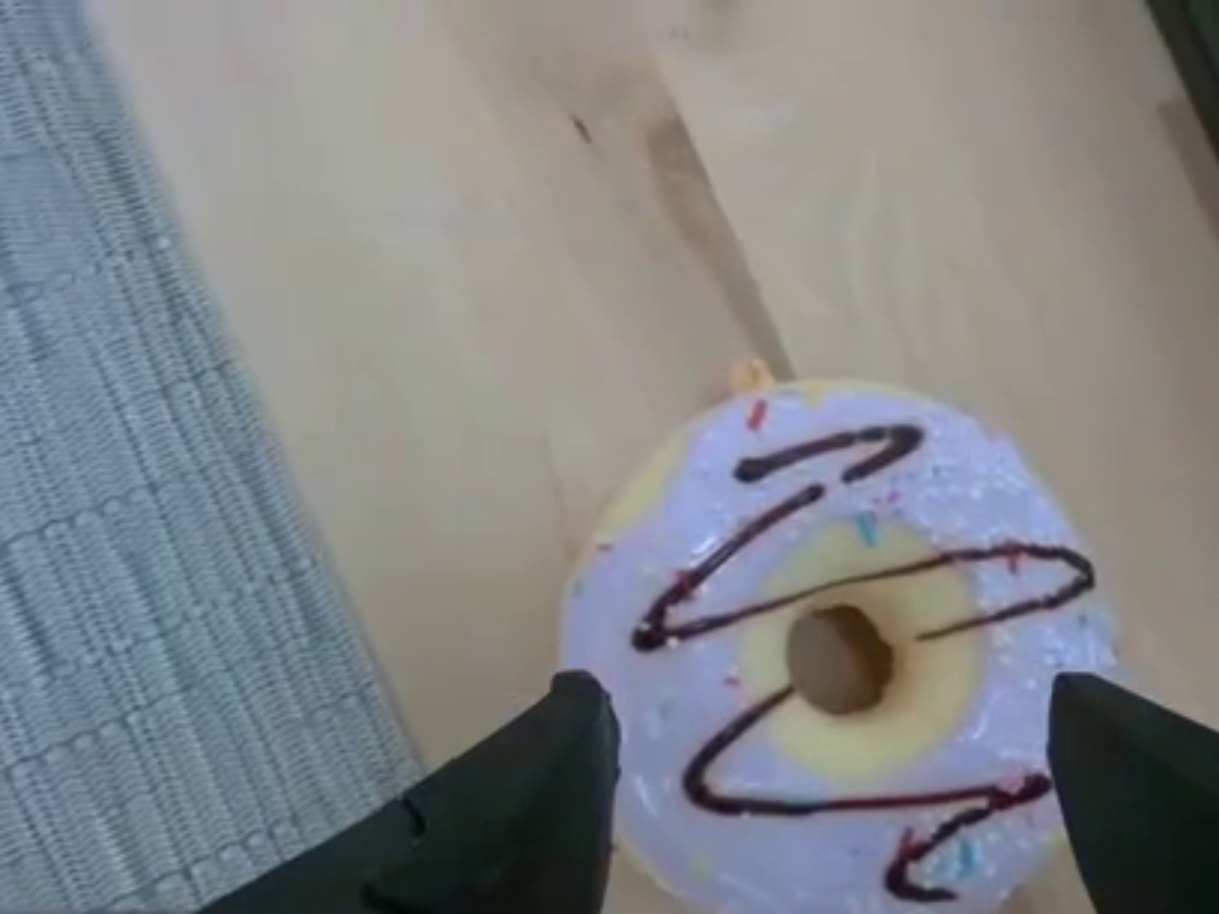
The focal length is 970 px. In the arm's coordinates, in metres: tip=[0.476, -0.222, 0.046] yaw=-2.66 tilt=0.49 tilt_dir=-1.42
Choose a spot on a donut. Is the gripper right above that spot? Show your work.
Donut: pixel (838, 521)
Going straight down, the gripper lands at: (785, 696)
Offset right in the picture ≈ 0.008 m
Offset up in the picture ≈ 0.025 m
Picture right, in the arm's axes = (cos(yaw), sin(yaw)) = (cos(-2.66), sin(-2.66)) = (-0.886, -0.463)
Picture up, in the arm's axes = (-sin(yaw), cos(yaw)) = (0.463, -0.886)
Move = offset right × picture right + offset up × picture up = 0.008 × (-0.886, -0.463) + 0.025 × (0.463, -0.886) = (0.004, -0.026) m
Target = tip + move = (0.476, -0.222) + (0.004, -0.026) = (0.480, -0.248) m
Length of the move = √(0.004² + (-0.026)²) = 0.026 m
Lined up (within 0.02 m)? 0.026 ≥ 0.02, so no
